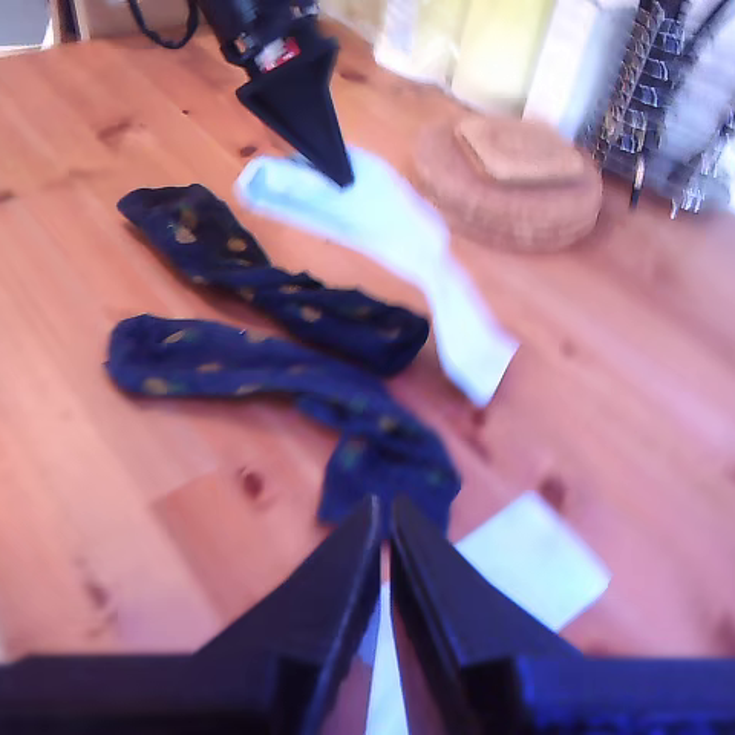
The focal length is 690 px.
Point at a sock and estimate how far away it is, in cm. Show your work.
Location: (378, 218)
Edge pixels: (289, 159), (512, 354)
Span in the image = √((512 − 289)² + (354 − 159)²) = 296 px
Physical span ≈ 19.0 cm
Depth = focal length × physical span ÷ span in the image = 690 × 19.0 ÷ 296 = 44.3 cm
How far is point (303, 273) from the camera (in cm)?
49.4
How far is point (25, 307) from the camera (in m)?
0.47
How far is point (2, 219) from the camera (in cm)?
53.0
